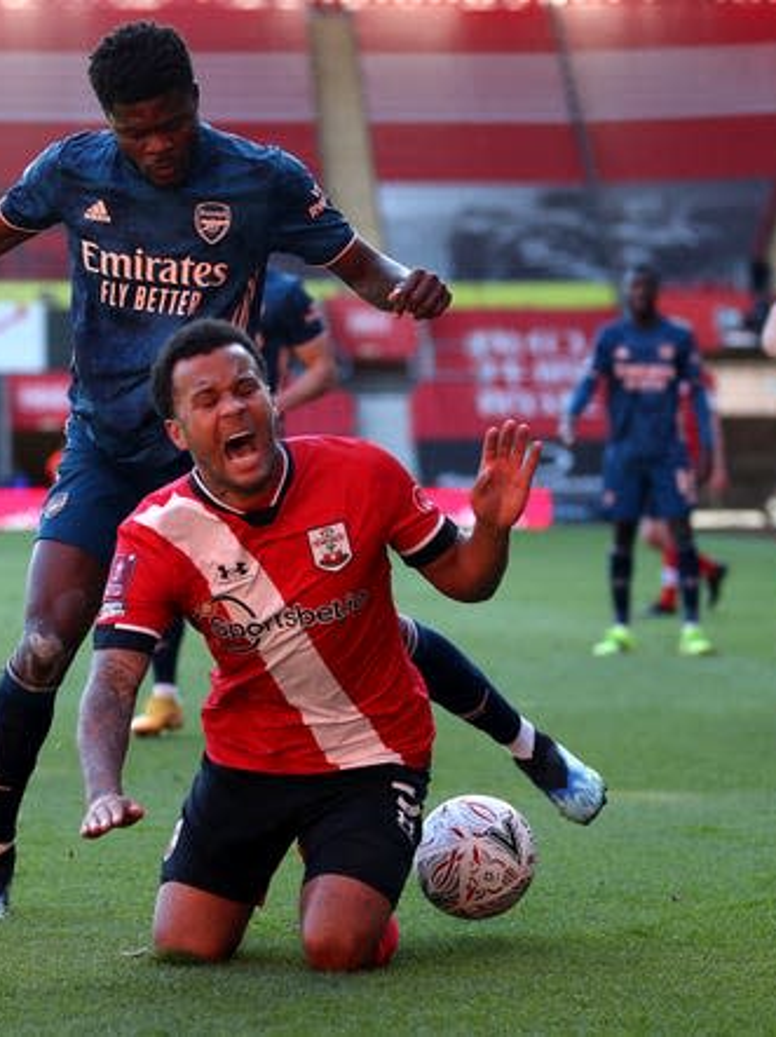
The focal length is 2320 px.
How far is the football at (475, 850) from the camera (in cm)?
541.4
